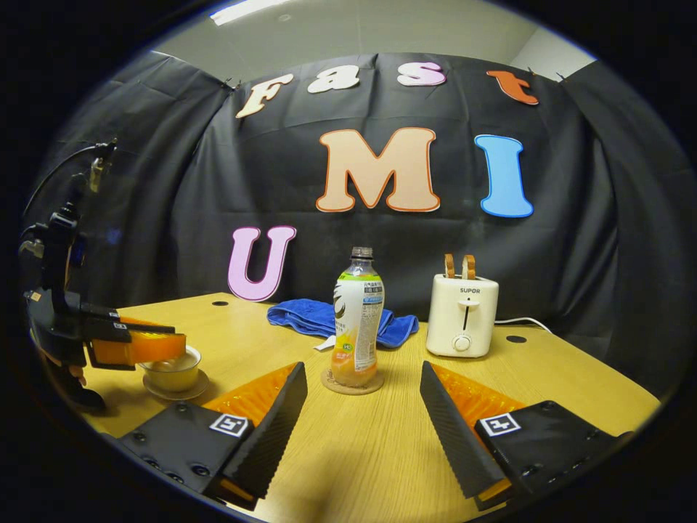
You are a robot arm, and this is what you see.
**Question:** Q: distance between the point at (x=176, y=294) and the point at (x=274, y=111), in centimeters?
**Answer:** 107.0cm

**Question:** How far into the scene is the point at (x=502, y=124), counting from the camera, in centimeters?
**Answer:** 58.6cm

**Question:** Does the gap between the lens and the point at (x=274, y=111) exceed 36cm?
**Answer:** yes

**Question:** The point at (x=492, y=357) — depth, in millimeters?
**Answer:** 375mm

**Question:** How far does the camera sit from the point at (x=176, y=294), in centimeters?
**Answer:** 82.7cm

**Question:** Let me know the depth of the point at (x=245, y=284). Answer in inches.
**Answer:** 33.2in

